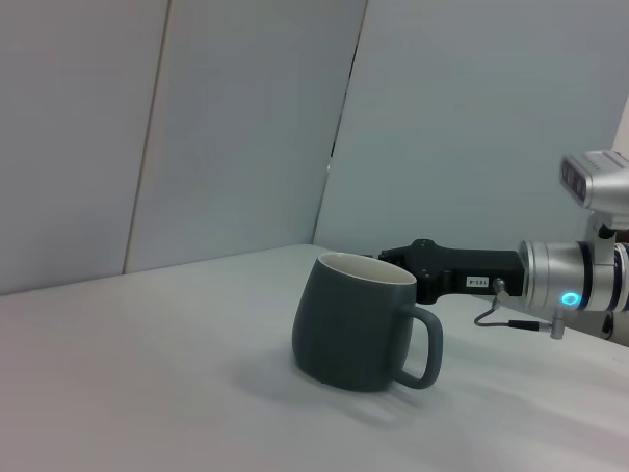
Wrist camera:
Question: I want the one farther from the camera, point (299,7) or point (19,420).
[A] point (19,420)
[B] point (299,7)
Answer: B

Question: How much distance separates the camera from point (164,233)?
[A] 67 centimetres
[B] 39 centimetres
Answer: A

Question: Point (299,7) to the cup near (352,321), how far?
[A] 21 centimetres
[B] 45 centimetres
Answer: B

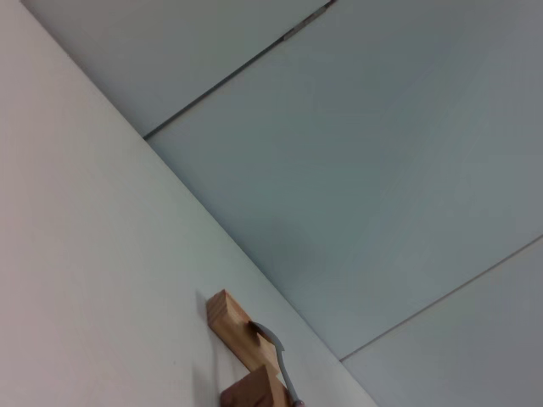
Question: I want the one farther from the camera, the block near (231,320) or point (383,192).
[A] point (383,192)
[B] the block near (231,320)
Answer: A

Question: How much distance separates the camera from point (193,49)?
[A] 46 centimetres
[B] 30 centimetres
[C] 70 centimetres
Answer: A

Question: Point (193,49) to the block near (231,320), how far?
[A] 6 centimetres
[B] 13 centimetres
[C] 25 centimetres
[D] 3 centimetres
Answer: C

